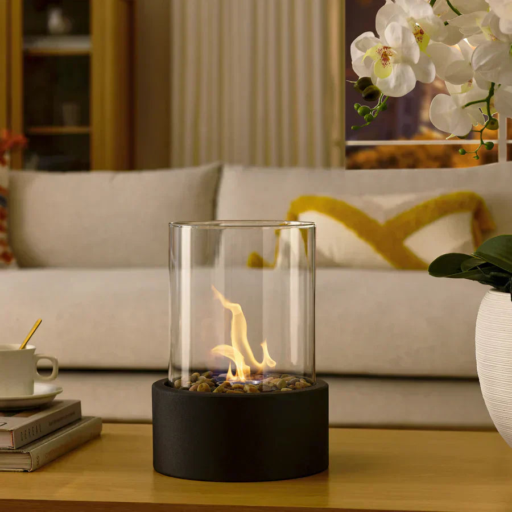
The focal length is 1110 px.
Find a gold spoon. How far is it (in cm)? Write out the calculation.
Pixel: (31, 333)
Edge pixels: (20, 350), (40, 318)
Span in the image = √((40 − 20)² + (350 − 318)²) = 38 px
True span ≈ 4.6 cm
Distance from the camera = focal length × true span / span in the image = 1110 × 4.6 / 38 = 134.4 cm
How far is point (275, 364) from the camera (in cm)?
129.3
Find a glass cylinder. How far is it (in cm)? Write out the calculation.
Pixel: (242, 306)
Edge pixels: (242, 221), (242, 391)
Span in the image = 391 − 221 = 170 px
True span ≈ 19.7 cm
Distance from the camera = focal length × true span / span in the image = 1110 × 19.7 / 170 = 128.6 cm
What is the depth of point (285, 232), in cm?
129.0
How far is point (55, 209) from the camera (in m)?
2.58
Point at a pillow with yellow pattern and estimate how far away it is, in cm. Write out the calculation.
Pixel: (389, 228)
Edge pixels: (250, 256), (492, 222)
Span in the image = √((492 − 250)² + (256 − 222)²) = 244 px
True span ≈ 49.8 cm
Distance from the camera = focal length × true span / span in the image = 1110 × 49.8 / 244 = 226.5 cm
